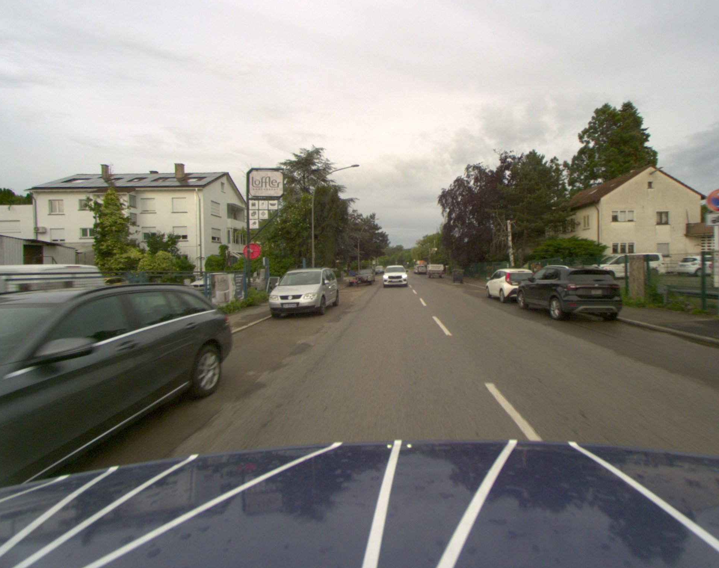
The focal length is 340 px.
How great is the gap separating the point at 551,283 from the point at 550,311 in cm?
86

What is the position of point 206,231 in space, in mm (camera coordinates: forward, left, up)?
(35138, 14634, 5180)

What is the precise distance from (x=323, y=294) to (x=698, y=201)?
33823mm

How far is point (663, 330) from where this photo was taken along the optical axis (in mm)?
7562

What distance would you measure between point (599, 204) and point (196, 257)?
3766 centimetres

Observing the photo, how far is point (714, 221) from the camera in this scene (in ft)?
24.4

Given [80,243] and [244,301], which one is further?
[80,243]

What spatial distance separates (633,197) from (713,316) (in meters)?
24.2

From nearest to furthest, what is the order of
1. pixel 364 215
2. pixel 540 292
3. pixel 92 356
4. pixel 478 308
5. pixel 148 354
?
pixel 92 356 < pixel 148 354 < pixel 540 292 < pixel 478 308 < pixel 364 215

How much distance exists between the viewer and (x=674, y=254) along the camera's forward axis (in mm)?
26018

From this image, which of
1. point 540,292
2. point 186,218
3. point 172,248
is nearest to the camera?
point 540,292

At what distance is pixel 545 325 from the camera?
9.19 m

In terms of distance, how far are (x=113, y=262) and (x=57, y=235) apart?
1084 centimetres

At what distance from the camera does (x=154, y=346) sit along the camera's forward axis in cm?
376

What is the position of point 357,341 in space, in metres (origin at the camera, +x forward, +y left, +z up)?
(7.86, -0.02, -1.30)

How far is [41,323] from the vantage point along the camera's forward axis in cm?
303

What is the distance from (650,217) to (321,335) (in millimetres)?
31901

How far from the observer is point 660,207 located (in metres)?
25.9

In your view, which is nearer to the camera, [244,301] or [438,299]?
[244,301]

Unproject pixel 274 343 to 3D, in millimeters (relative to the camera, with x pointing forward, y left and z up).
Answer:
(8304, 1897, -1369)

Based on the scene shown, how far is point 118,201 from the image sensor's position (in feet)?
102

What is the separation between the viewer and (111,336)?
3.41 metres

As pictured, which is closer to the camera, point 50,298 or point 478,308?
point 50,298
